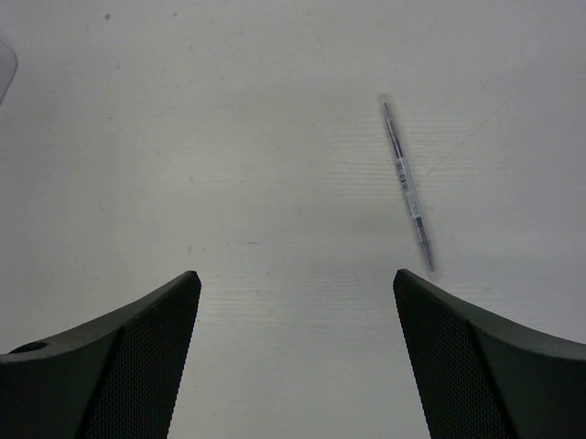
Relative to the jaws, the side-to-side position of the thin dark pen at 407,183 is 9cm right.
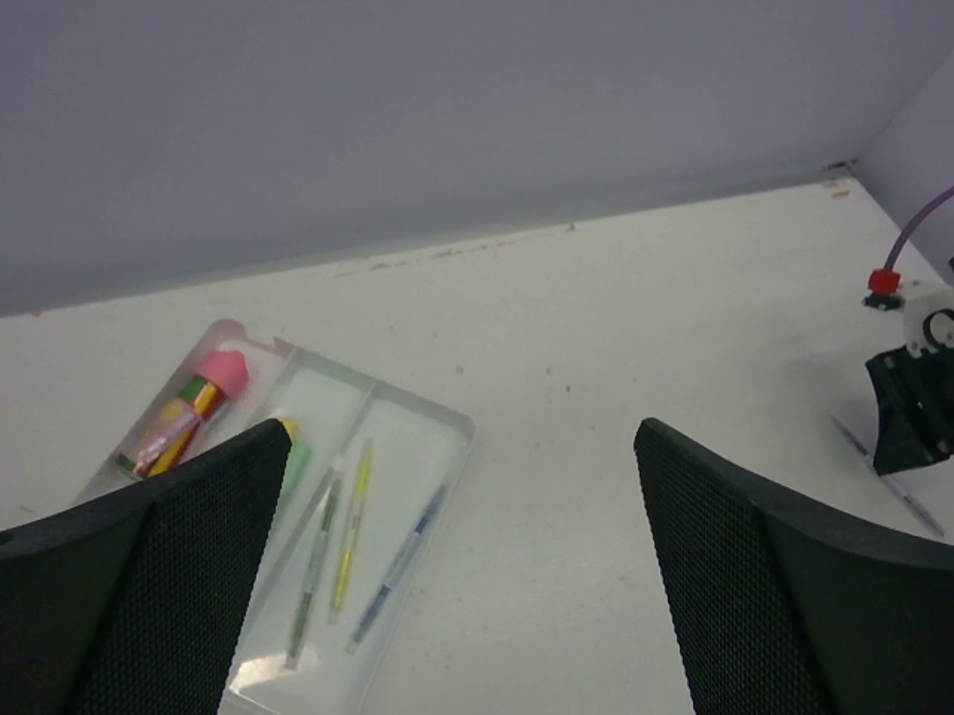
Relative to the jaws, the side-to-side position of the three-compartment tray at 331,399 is 13cm left.
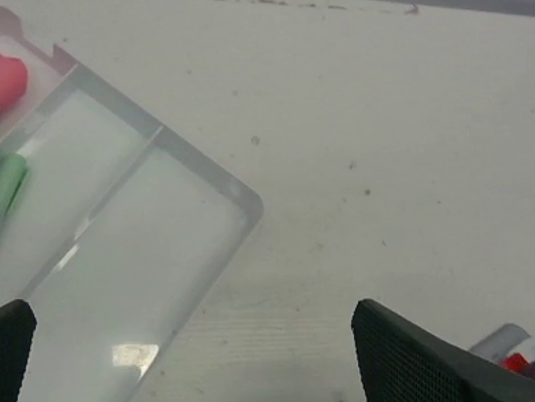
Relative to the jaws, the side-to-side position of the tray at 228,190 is 2cm right.
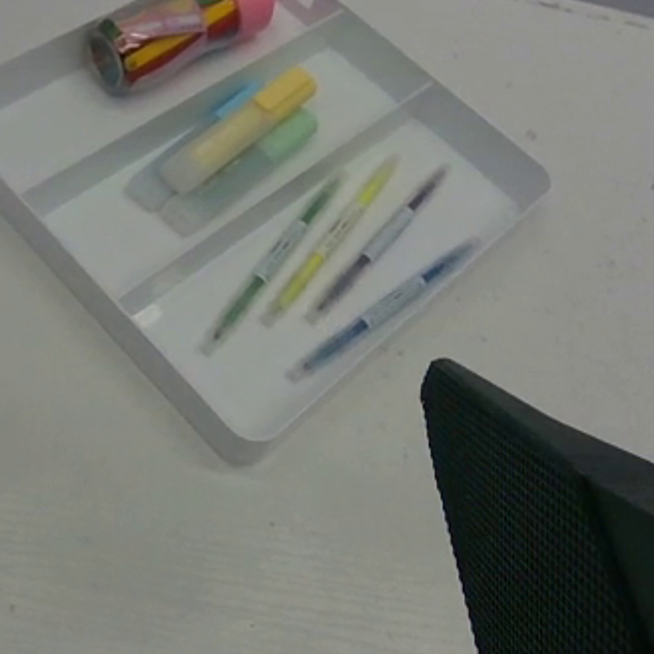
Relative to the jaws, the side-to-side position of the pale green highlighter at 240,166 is 2cm right.
